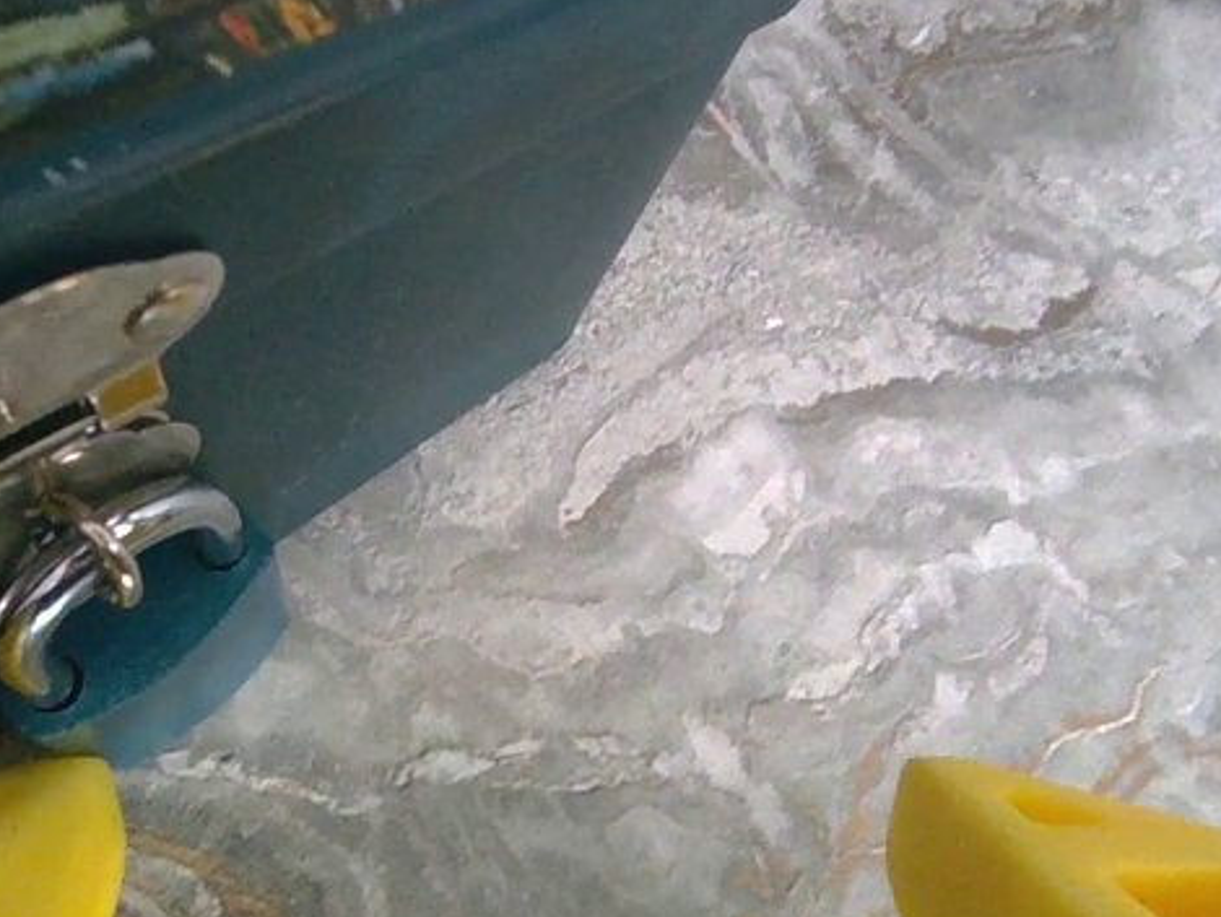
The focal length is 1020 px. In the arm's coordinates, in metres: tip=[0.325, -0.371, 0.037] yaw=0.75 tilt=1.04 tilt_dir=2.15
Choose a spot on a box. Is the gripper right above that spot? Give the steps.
Box: at (453, 146)
Going straight down, the gripper lands at: (460, 851)
Gap right in the image ≈ -0.017 m
Gap up in the image ≈ 0.033 m
Image right, in the arm's axes = (cos(yaw), sin(yaw)) = (cos(0.75), sin(0.75)) = (0.732, 0.682)
Image up, in the arm's axes = (-sin(yaw), cos(yaw)) = (-0.682, 0.732)
Move = gap right × image right + gap up × image up = -0.017 × (0.732, 0.682) + 0.033 × (-0.682, 0.732) = (-0.035, 0.013) m
Target = tip + move = (0.325, -0.371) + (-0.035, 0.013) = (0.290, -0.358) m
Length of the move = √((-0.035)² + 0.013²) = 0.037 m
Lined up (within 0.02 m)? 0.037 ≥ 0.02, so no
